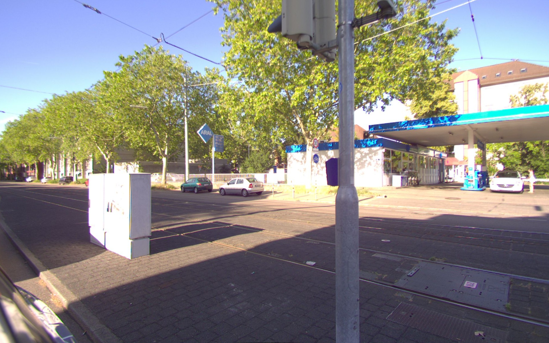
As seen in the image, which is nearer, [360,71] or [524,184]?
[360,71]

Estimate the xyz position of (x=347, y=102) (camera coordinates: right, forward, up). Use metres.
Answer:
(0.50, 1.85, 0.43)

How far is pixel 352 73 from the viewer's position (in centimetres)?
189

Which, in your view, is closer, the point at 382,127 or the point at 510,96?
the point at 382,127

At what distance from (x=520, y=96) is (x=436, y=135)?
38017mm

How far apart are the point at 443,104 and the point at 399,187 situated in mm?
35014

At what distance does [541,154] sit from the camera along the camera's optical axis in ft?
119

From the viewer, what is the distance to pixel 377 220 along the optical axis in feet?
27.4

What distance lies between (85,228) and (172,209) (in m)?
4.56

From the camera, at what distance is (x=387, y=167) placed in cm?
2370

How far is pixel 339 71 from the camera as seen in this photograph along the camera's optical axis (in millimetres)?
1861

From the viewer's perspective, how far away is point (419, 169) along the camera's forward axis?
3124 centimetres

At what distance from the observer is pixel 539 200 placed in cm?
1428

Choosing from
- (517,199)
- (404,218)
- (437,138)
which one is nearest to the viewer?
(404,218)

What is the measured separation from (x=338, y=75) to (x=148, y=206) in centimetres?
409

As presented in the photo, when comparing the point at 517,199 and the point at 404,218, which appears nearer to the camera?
the point at 404,218

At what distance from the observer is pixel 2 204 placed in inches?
604

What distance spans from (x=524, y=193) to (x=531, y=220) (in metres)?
12.3

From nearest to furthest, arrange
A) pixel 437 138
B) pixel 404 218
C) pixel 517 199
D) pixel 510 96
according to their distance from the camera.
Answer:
pixel 404 218, pixel 517 199, pixel 437 138, pixel 510 96

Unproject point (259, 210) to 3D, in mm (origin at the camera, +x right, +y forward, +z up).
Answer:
(-447, 11693, -1578)

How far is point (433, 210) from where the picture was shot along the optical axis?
490 inches

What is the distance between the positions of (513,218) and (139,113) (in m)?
30.2

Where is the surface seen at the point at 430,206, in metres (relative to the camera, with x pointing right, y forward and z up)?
(7.59, 13.51, -1.67)
